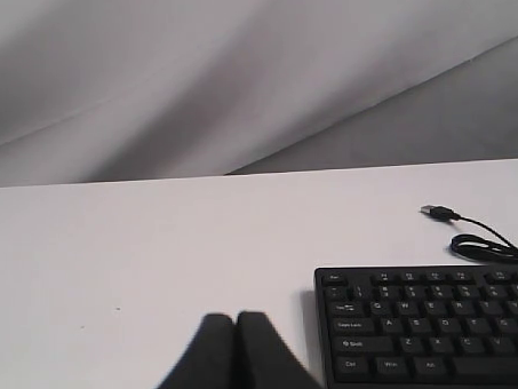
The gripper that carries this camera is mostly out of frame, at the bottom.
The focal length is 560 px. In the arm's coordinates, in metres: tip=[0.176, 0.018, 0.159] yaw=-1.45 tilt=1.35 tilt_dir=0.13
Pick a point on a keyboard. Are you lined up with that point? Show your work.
Keyboard: pixel (475, 342)
Where the gripper would land if lowered vertically: below the picture
Offset right in the picture ≈ 0.143 m
Offset up in the picture ≈ 0.175 m
Picture right, in the arm's axes = (cos(yaw), sin(yaw)) = (cos(-1.45), sin(-1.45)) = (0.121, -0.993)
Picture up, in the arm's axes = (-sin(yaw), cos(yaw)) = (0.993, 0.121)
Move = offset right * picture right + offset up * picture up = 0.143 * (0.121, -0.993) + 0.175 * (0.993, 0.121) = (0.191, -0.121) m
New position = tip + move = (0.176, 0.018) + (0.191, -0.121) = (0.367, -0.103) m
Distance to move = sqrt(0.191^2 + (-0.121)^2) = 0.226 m
Lined up (within 0.02 m)? 0.226 >= 0.02, so no
